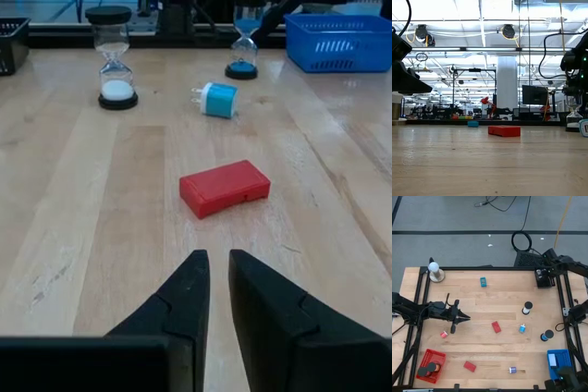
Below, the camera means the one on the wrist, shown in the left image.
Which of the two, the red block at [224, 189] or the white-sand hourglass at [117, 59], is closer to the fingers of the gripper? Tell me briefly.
The red block sits closer.
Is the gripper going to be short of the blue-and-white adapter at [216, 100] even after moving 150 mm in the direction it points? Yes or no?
Yes
